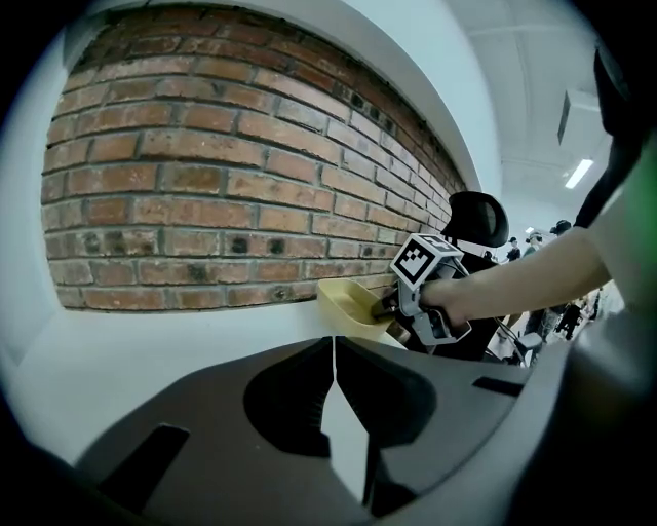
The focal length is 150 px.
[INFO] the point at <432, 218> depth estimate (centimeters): 69
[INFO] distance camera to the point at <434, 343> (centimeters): 18
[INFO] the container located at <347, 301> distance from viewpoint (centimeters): 37
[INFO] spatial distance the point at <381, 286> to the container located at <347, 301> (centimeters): 29
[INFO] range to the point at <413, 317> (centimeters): 22
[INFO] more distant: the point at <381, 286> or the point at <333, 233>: point at <381, 286>
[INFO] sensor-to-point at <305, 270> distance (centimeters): 39
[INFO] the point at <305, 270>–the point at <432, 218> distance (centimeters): 70
